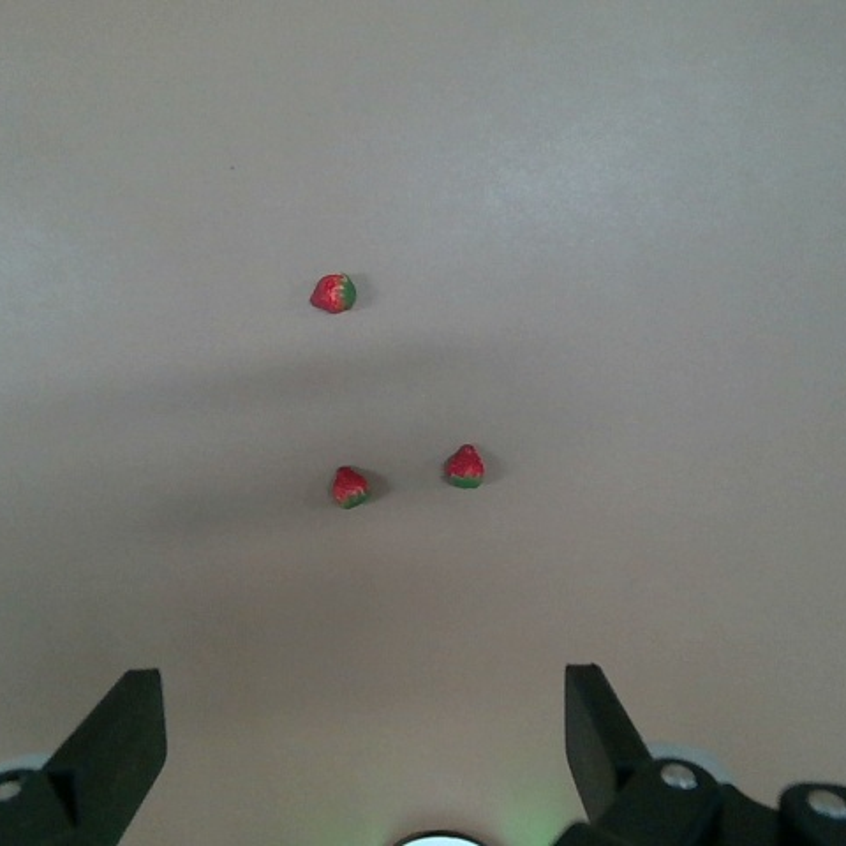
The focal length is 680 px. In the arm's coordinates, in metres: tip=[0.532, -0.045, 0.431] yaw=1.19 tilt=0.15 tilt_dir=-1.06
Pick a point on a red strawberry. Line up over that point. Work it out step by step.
Red strawberry: pixel (464, 466)
Where the gripper would land: (440, 379)
Offset right in the picture ≈ 0.021 m
Offset up in the picture ≈ -0.070 m
Picture right, in the arm's axes = (cos(yaw), sin(yaw)) = (cos(1.19), sin(1.19)) = (0.372, 0.928)
Picture up, in the arm's axes = (-sin(yaw), cos(yaw)) = (-0.928, 0.372)
Move = offset right × picture right + offset up × picture up = 0.021 × (0.372, 0.928) + (-0.070) × (-0.928, 0.372) = (0.073, -0.007) m
Target = tip + move = (0.532, -0.045) + (0.073, -0.007) = (0.605, -0.052) m
Length of the move = √(0.073² + (-0.007)²) = 0.073 m
Lined up already (within 0.02 m)? 0.073 ≥ 0.02, so no
